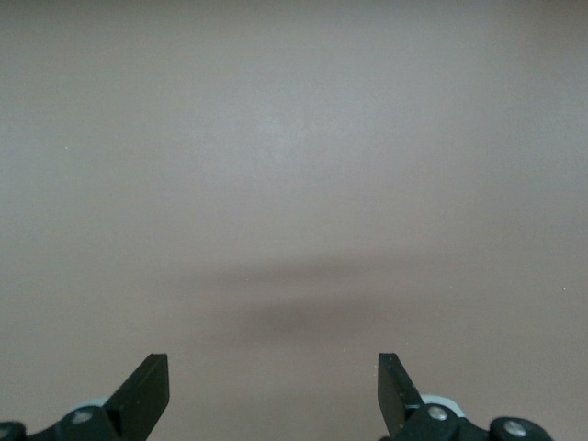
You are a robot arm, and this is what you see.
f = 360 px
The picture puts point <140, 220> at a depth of 57.1cm.
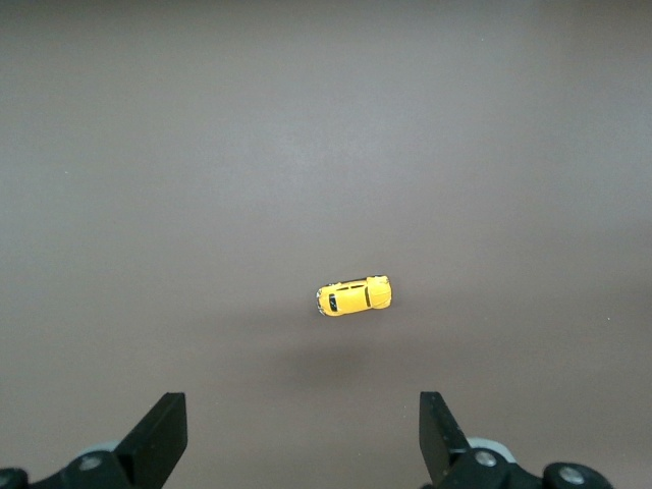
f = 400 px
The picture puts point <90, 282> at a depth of 58.6cm.
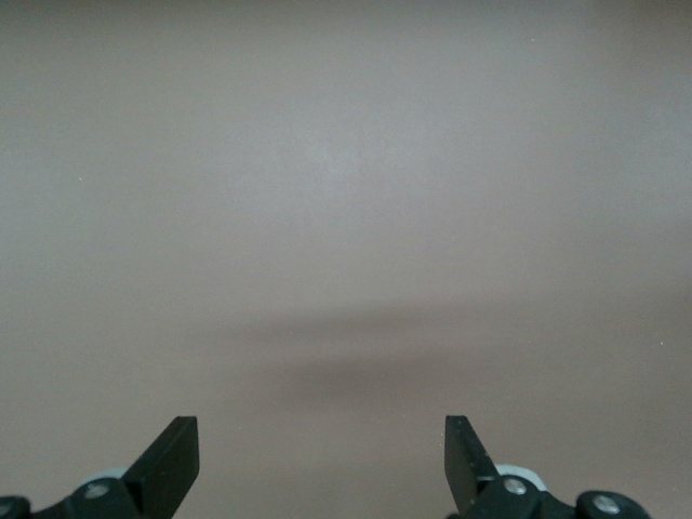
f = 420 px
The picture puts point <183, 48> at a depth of 54.7cm.
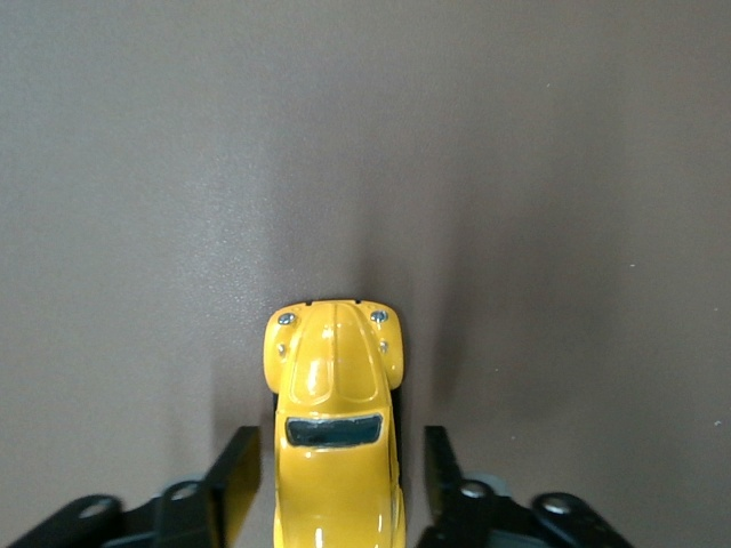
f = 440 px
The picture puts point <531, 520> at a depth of 10.4cm.
